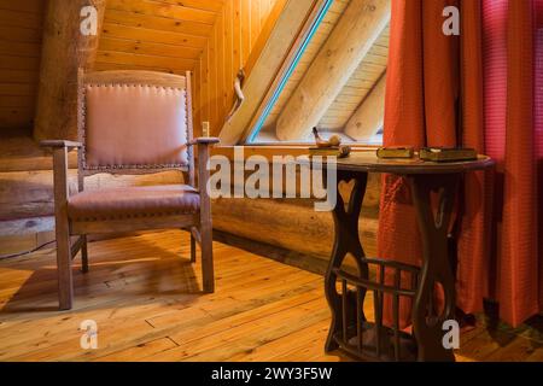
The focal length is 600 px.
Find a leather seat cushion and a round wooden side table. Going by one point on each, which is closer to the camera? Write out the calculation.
Leather seat cushion: at (134, 203), depth ≈ 237.1 cm
Round wooden side table: at (380, 287), depth ≈ 186.8 cm
Depths: 186.8 < 237.1
Answer: round wooden side table
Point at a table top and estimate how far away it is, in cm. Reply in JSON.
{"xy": [409, 164], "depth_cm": 172.7}
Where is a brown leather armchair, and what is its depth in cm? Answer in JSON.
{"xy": [130, 146], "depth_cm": 277.6}
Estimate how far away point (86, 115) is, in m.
2.720
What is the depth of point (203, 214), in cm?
250.7
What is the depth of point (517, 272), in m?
1.915
